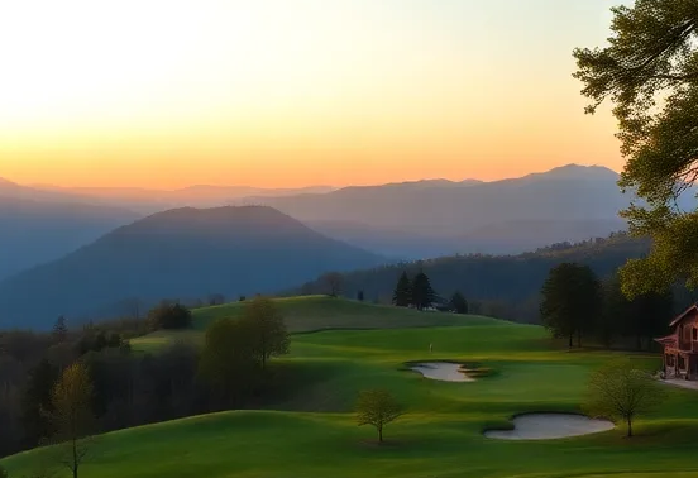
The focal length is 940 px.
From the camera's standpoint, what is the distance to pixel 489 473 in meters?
38.0

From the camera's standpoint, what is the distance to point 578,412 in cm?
5480

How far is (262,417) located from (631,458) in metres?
25.1

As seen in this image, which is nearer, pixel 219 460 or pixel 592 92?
pixel 592 92

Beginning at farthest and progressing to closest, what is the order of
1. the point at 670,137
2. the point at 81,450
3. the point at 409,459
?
the point at 81,450
the point at 409,459
the point at 670,137

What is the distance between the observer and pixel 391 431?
51593 mm

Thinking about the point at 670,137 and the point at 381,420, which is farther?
the point at 381,420

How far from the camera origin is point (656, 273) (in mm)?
18081

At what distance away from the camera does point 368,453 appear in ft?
153

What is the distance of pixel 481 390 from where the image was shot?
6590cm

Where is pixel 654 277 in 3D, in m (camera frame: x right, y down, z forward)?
(6.05, 0.77, 18.11)

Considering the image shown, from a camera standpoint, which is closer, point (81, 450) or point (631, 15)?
point (631, 15)

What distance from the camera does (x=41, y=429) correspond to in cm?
8131

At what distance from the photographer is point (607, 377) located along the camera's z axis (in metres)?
47.5

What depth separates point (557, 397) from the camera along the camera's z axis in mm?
59619

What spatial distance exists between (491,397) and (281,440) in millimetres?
16987

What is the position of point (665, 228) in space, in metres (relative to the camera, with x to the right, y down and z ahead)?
(6.15, -0.20, 17.77)

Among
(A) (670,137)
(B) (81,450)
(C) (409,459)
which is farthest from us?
(B) (81,450)

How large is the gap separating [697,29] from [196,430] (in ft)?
148

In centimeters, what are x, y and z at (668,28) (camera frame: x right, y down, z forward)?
(578, -379, 1669)

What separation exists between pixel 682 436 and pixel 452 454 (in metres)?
11.0

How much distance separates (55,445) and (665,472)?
39.5 metres

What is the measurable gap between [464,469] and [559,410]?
17.7 m
